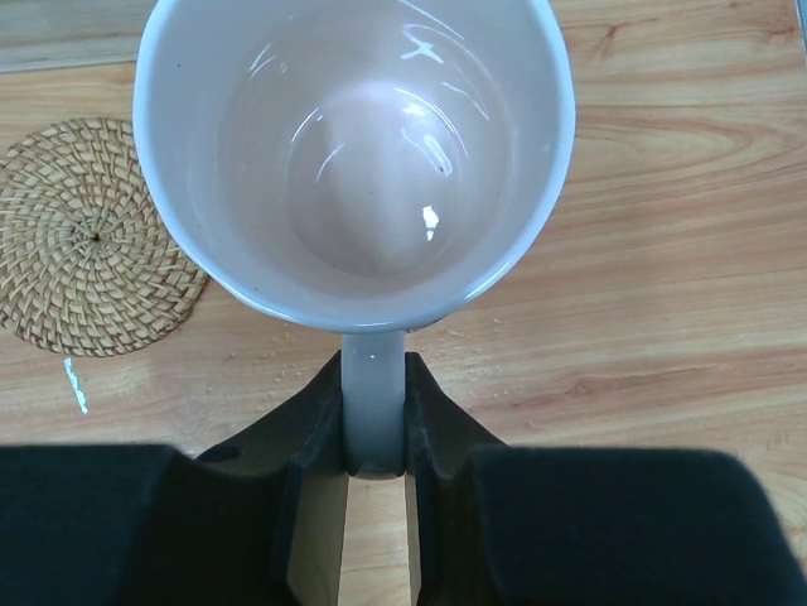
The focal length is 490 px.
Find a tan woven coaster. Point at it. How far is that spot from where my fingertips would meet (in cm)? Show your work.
Where the fingertips would meet: pixel (378, 364), depth ≈ 14.9 cm
Tan woven coaster: pixel (96, 280), depth ≈ 21.4 cm
Forward = object depth - fingertip depth = 21.4 - 14.9 = 6.5 cm
Right of the fingertips ≈ -12.7 cm
Down from the fingertips ≈ -2.8 cm
Total distance = √(forward² + right² + down²) = √(6.5² + (-12.7)² + (-2.8)²) = 14.5 cm
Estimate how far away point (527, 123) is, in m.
0.111
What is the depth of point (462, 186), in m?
0.135
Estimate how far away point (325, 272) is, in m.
0.129
